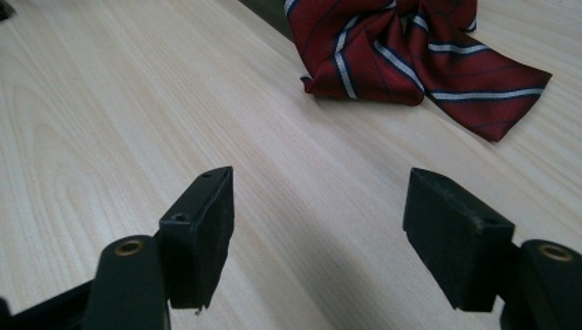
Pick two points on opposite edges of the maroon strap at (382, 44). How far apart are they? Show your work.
Real span ≈ 14.6 cm
Edges: (289, 20), (544, 86)
Span in the image = √((544 - 289)² + (86 - 20)²) = 263 px
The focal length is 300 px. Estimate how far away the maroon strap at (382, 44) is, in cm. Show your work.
Distance from the camera = focal length × real span / span in the image = 300 × 14.6 / 263 = 16.7 cm
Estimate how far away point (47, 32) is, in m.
0.222
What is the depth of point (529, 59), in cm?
18.4
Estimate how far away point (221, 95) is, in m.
0.185
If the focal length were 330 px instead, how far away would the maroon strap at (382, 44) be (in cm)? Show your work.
Distance from the camera = focal length × real span / span in the image = 330 × 14.6 / 263 = 18.3 cm
